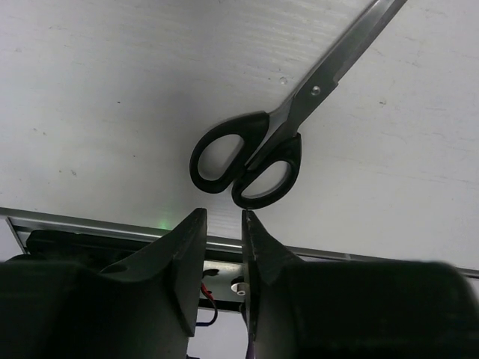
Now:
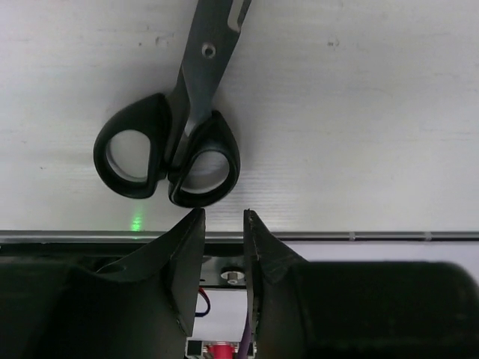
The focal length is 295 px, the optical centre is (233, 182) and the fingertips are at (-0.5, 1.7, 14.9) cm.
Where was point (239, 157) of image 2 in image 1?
[298, 171]
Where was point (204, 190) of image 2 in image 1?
[257, 196]
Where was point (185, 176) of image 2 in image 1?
[254, 179]
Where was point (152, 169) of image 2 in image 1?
[233, 168]
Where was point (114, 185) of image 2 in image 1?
[196, 178]
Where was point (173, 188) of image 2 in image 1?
[238, 188]
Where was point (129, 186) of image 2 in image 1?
[206, 181]
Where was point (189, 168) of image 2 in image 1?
[261, 173]
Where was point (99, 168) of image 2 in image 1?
[192, 162]
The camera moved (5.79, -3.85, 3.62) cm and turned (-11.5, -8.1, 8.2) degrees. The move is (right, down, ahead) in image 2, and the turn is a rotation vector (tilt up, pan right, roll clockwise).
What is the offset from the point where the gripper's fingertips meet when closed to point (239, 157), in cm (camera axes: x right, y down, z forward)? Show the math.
In image 1: (298, 171)
Lens distortion: small
With the camera's turn undone = (298, 171) rotated by (11.5, 8.1, -8.2) degrees = (339, 96)
Parallax in x = 339 - 239 = 100 px
Pixels from centre = 339 - 233 = 106 px
Depth = (focal length × move right - pixels from centre × move ahead) / parallax = (295 × 5.79 - 106 × 3.62) / 100 = (1708.05 - 383.72) / 100 = 1324.33 / 100 = 13.2 cm
Right of the camera = (x - centre x) × depth / focal length = (239 - 233) × 13.2 / 295 = 0.3 cm
Down from the camera = (y - centre y) × depth / focal length = (157 - 182) × 13.2 / 295 = -1.1 cm
Offset = (right, down, depth) - fingertips = (0.3, -1.1, 13.2) - (-0.5, 1.7, 14.9) = (0.8, -2.8, -1.7) cm
Would the fingertips close on that exact spot? no
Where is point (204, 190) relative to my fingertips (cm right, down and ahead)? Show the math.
In image 1: (257, 196)
Lens distortion: small
With the camera's turn undone = (257, 196) rotated by (11.5, 8.1, -8.2) degrees = (298, 129)
Parallax in x = 298 - 204 = 94 px
Pixels from centre = 298 - 233 = 65 px
Depth = (focal length × move right - pixels from centre × move ahead) / parallax = (295 × 5.79 - 65 × 3.62) / 94 = (1708.05 - 235.3) / 94 = 1472.75 / 94 = 15.7 cm
Right of the camera = (x - centre x) × depth / focal length = (204 - 233) × 15.7 / 295 = -1.5 cm
Down from the camera = (y - centre y) × depth / focal length = (190 - 182) × 15.7 / 295 = 0.4 cm
Offset = (right, down, depth) - fingertips = (-1.5, 0.4, 15.7) - (-0.5, 1.7, 14.9) = (-1.0, -1.3, 0.8) cm
Would the fingertips close on that exact spot? maybe
